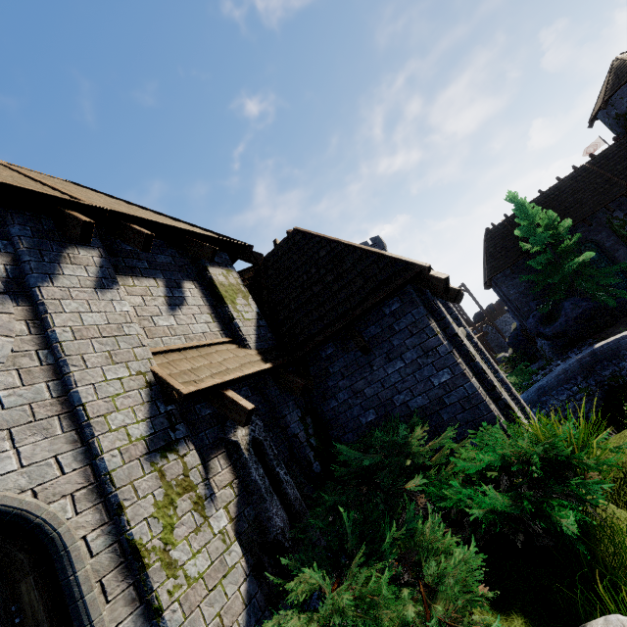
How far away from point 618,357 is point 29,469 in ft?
62.5

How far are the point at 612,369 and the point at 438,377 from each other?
13.4 meters

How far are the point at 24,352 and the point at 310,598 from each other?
3733mm

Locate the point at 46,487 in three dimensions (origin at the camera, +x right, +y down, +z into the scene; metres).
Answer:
(-2.32, 1.51, 2.73)

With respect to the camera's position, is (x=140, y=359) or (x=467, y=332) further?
(x=467, y=332)

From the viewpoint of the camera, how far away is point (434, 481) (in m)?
4.06

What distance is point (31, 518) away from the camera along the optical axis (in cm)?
248

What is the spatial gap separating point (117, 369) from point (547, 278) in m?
23.0

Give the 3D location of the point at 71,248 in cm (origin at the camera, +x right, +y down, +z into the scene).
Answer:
(-323, -87, 418)

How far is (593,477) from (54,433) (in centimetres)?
552

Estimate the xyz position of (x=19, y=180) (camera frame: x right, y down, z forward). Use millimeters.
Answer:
(-4270, -1925, 4547)

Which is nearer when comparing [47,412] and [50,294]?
[47,412]

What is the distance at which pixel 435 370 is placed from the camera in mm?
5457

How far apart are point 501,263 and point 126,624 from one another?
26012mm

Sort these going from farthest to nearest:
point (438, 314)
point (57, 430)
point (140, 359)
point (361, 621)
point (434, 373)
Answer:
point (438, 314) → point (434, 373) → point (140, 359) → point (57, 430) → point (361, 621)

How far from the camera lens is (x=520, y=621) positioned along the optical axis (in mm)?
2619

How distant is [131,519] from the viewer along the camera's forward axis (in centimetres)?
296

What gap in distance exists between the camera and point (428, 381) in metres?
5.51

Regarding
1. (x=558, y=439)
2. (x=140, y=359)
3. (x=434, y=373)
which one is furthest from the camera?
(x=434, y=373)

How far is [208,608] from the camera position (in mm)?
3012

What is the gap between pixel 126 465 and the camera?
3.19 m

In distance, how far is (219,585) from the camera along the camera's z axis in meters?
3.20
